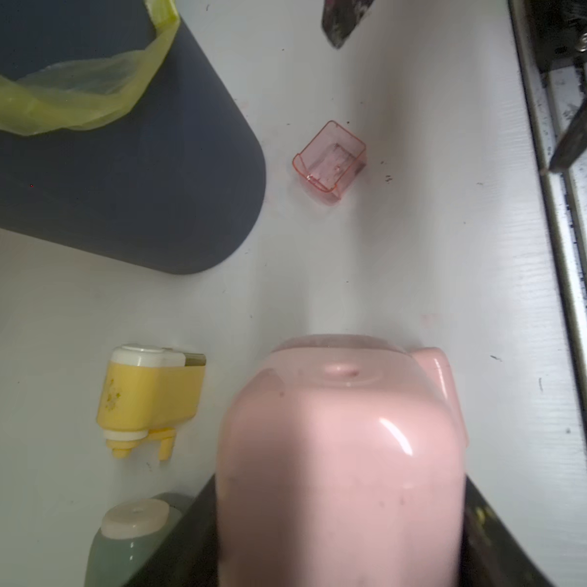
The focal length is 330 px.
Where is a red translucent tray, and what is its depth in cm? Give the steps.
Location: (329, 160)
Endpoints: (308, 190), (353, 133)
Apparent size = √((353 - 308)² + (190 - 133)²) = 73 px
Actual size ≈ 7.4 cm
Distance from the camera = focal length · actual size / apparent size = 330 · 7.4 / 73 = 33.5 cm
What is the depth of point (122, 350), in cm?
27.5
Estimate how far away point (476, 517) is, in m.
0.067
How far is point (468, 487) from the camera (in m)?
0.074
